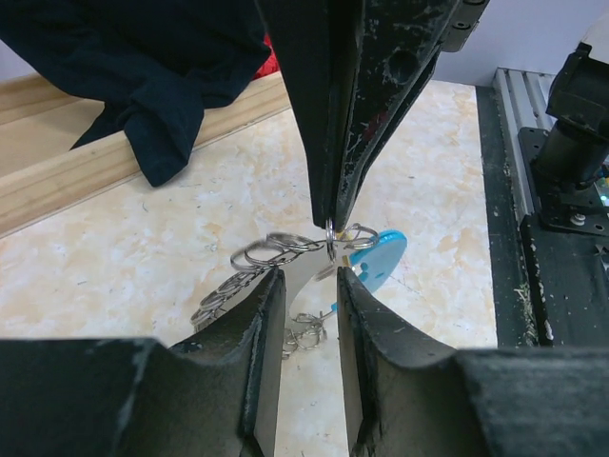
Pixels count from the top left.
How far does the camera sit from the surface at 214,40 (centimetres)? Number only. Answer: 44.1
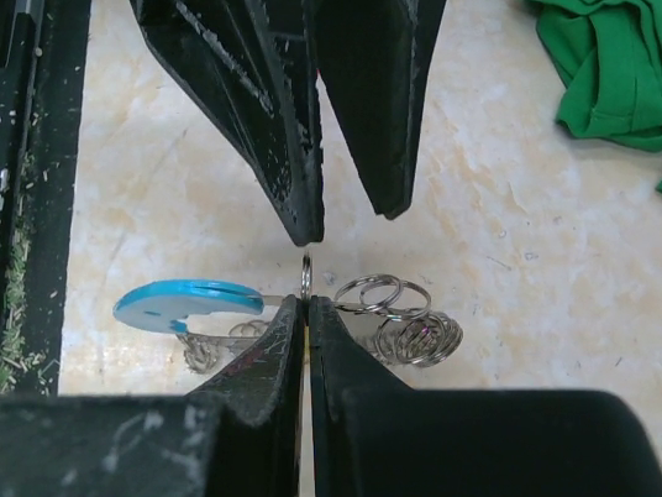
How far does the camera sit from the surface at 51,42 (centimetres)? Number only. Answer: 35.3
